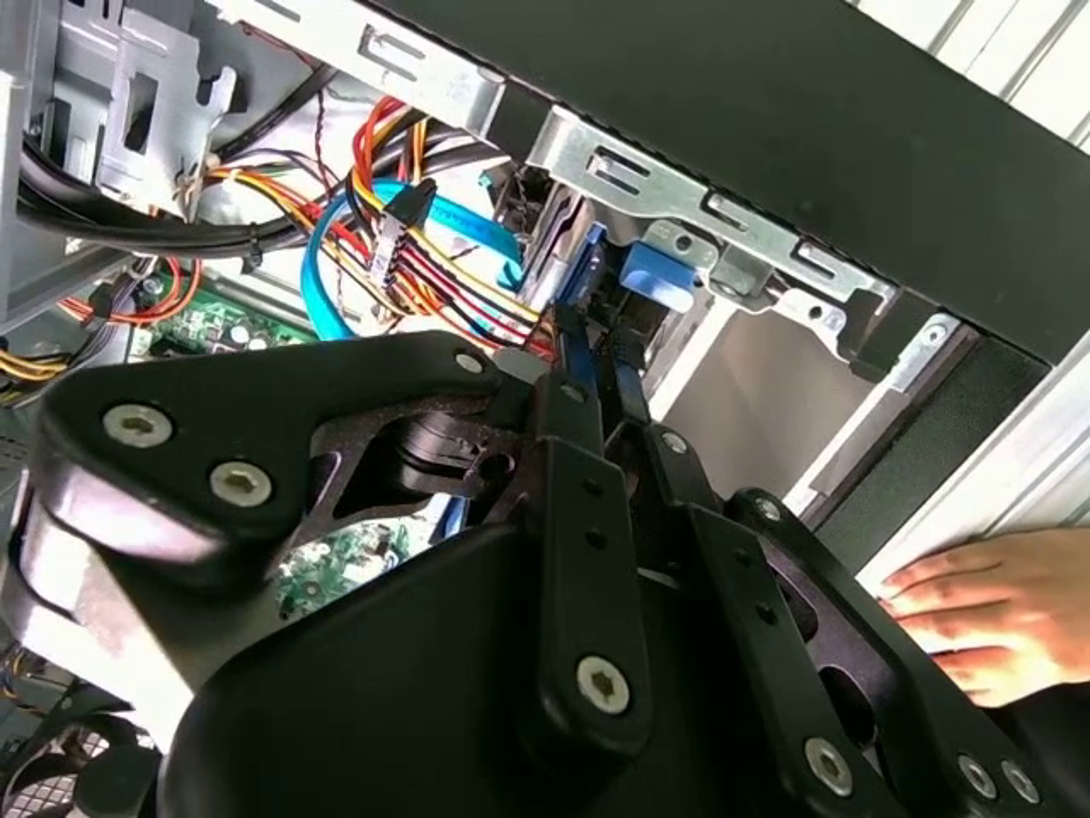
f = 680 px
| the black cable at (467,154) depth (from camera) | 22 cm |
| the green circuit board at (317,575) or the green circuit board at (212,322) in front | the green circuit board at (212,322) |
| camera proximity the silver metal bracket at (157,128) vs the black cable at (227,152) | the silver metal bracket |
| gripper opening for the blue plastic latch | 1 cm |
